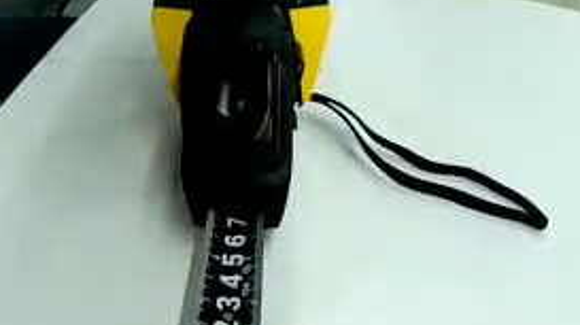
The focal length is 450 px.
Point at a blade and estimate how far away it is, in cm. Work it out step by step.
Location: (219, 321)
Edges: (186, 306), (260, 309)
Span in the image = √((260 − 186)² + (309 − 306)²) = 74 px
True span ≈ 2.4 cm
Depth = focal length × true span / span in the image = 450 × 2.4 / 74 = 14.6 cm
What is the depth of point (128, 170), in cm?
23.2
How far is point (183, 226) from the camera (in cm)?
20.1
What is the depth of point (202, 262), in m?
0.16
